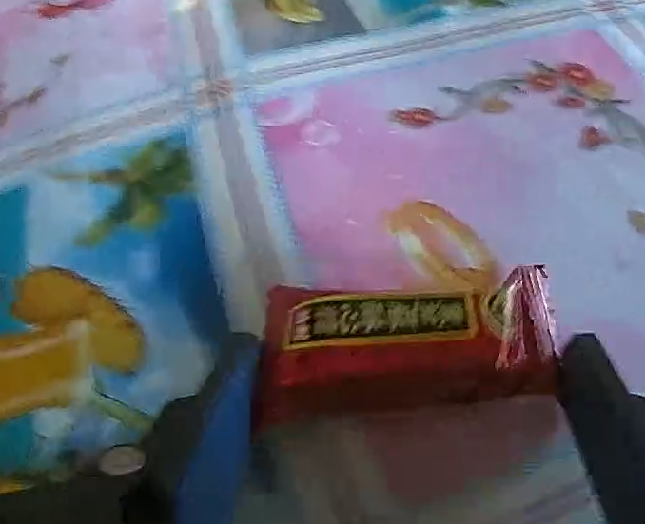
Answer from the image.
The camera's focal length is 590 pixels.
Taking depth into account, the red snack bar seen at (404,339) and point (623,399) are 43mm apart.
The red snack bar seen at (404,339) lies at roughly 113mm from the camera.
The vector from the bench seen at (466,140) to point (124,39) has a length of 137mm.
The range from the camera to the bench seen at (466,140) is 163mm.
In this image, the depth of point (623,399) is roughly 88mm.
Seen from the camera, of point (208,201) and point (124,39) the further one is point (124,39).
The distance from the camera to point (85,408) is 132mm.
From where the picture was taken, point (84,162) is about 174mm away.
